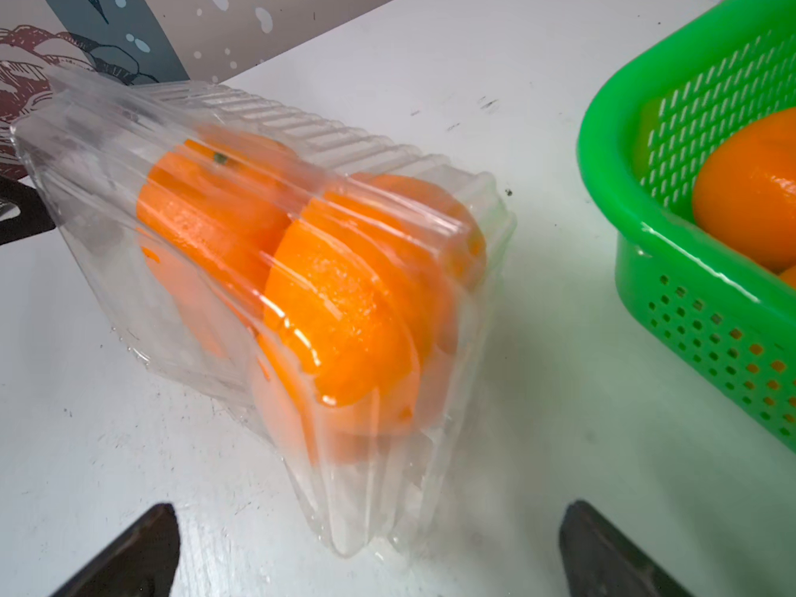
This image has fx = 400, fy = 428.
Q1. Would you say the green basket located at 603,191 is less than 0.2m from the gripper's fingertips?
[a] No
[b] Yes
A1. [b] Yes

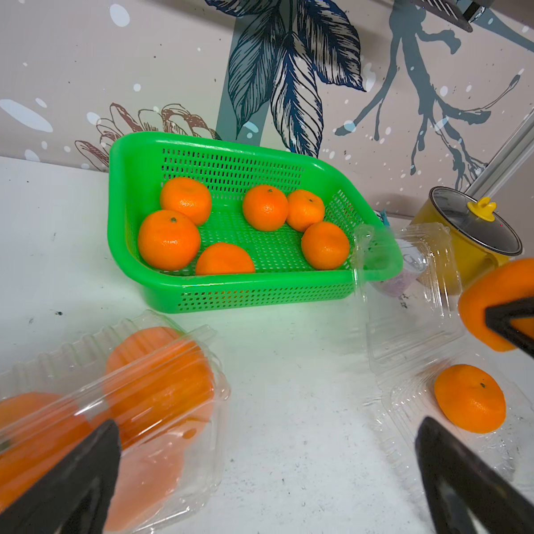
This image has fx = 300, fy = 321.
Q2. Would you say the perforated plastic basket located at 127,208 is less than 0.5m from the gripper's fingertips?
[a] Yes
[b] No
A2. [a] Yes

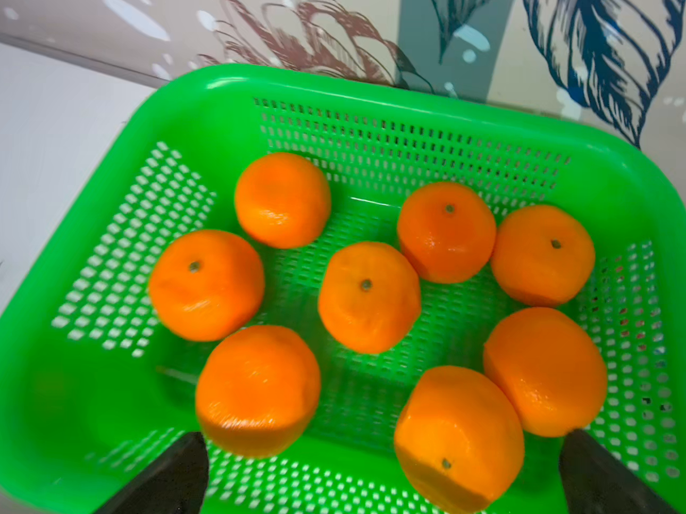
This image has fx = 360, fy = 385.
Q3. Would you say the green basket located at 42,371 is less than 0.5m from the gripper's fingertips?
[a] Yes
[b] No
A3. [a] Yes

